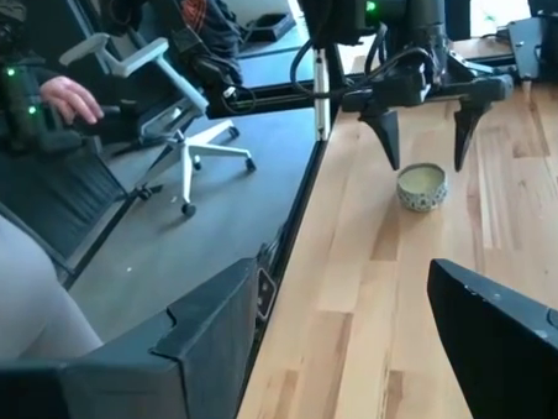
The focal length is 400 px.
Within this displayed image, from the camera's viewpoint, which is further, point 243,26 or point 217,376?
point 243,26

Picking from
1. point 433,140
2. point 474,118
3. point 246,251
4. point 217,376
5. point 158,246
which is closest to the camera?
point 217,376

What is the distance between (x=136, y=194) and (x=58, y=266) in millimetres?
570

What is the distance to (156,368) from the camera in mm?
54

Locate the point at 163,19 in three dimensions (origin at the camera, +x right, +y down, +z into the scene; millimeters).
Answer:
(-196, -327, 697)

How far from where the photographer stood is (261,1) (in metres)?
3.341

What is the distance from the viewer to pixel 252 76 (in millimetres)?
2956

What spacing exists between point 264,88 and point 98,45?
169.5 centimetres

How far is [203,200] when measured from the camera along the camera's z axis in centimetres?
216.6

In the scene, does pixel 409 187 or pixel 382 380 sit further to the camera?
pixel 409 187

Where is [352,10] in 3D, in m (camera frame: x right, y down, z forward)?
(0.069, -0.187, 0.368)

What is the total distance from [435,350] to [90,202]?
2.231 metres

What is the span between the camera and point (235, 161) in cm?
234.5

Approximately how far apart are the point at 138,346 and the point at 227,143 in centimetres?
247.9

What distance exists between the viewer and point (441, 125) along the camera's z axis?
0.601m

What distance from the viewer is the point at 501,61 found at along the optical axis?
0.643 meters

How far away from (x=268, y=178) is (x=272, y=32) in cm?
178.3

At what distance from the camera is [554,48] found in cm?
56.8

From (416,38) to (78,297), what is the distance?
6.448 ft

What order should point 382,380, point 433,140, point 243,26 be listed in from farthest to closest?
point 243,26 > point 433,140 > point 382,380

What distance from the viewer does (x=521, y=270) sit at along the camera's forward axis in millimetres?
394

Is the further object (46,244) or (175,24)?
(46,244)

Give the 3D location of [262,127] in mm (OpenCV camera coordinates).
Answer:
(-98, -511, 2517)
